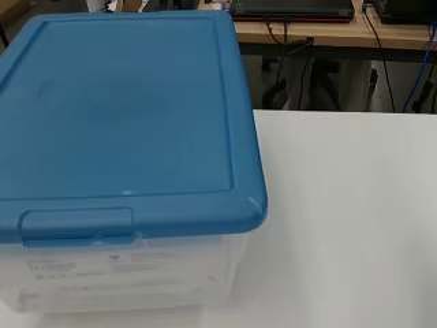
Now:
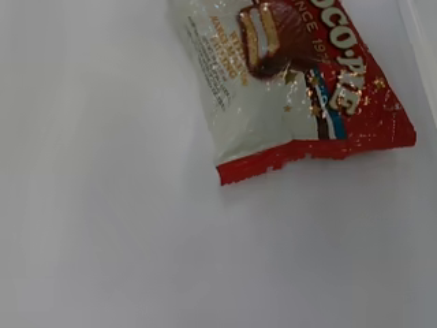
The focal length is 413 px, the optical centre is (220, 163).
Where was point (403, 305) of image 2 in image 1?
[259, 283]
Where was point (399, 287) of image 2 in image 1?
[258, 274]
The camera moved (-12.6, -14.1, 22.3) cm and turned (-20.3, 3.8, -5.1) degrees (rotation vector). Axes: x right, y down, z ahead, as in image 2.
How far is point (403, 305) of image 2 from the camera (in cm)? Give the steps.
Match in image 1: (259, 283)
Lens distortion: small
With the camera's turn undone = (259, 283) rotated by (20.3, -3.8, 5.1) degrees = (226, 135)
Parallax in x = 226 - 403 = -177 px
Pixels from centre = 226 - 220 = 6 px
Depth = (focal length * move right - pixels from centre * move ahead) / parallax = (413 * (-12.6) - 6 * 22.3) / (-177) = (-5203.8 - 133.8) / (-177) = -5337.6 / (-177) = 30.2 cm
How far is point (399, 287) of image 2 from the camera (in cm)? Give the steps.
Match in image 1: (258, 274)
Lens distortion: small
With the camera's turn undone = (258, 274) rotated by (20.3, -3.8, 5.1) degrees = (226, 127)
Parallax in x = 226 - 399 = -173 px
Pixels from centre = 226 - 220 = 6 px
Depth = (focal length * move right - pixels from centre * move ahead) / parallax = (413 * (-12.6) - 6 * 22.3) / (-173) = (-5203.8 - 133.8) / (-173) = -5337.6 / (-173) = 30.9 cm
